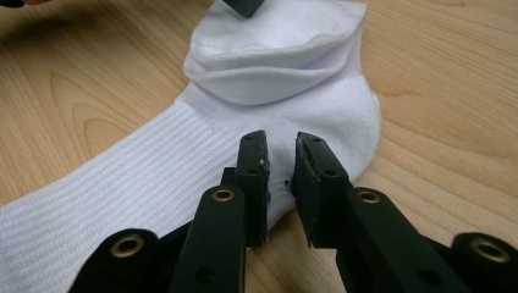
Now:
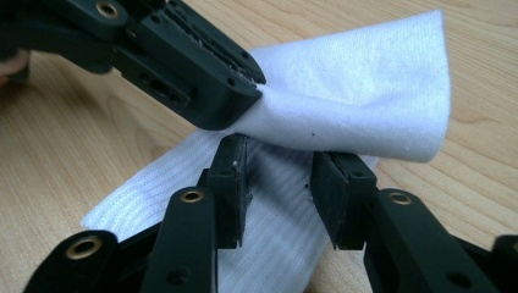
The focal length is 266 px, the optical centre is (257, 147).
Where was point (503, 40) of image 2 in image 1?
[443, 19]
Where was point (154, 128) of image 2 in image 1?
[90, 102]
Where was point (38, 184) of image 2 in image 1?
out of view
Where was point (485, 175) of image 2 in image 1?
[397, 143]
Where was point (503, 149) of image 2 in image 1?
[420, 120]
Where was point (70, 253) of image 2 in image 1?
on the gripper
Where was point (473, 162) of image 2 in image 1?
[388, 132]
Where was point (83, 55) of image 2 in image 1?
moved
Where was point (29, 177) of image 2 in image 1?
out of view
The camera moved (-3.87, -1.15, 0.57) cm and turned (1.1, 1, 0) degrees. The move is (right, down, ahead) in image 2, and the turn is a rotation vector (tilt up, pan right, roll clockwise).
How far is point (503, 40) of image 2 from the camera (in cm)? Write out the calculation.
In image 1: (443, 19)
Lens distortion: small
Without the rotation = (443, 19) rotated by (-1.1, -1, 0) degrees = (435, 27)
Shift in x = 435 - 503 = -68 px
Pixels from centre = 435 - 257 = 178 px
Depth = (focal length * move right - pixels from centre * move ahead) / shift = (266 * (-3.87) - 178 * 0.57) / (-68) = (-1029.42 - 101.46) / (-68) = -1130.88 / (-68) = 16.6 cm
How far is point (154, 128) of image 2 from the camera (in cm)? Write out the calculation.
In image 1: (90, 102)
Lens distortion: small
Without the rotation = (90, 102) rotated by (-1.1, -1, 0) degrees = (84, 107)
Shift in x = 84 - 154 = -70 px
Pixels from centre = 84 - 257 = -173 px
Depth = (focal length * move right - pixels from centre * move ahead) / shift = (266 * (-3.87) - (-173) * 0.57) / (-70) = (-1029.42 - (-98.61)) / (-70) = -930.81 / (-70) = 13.3 cm
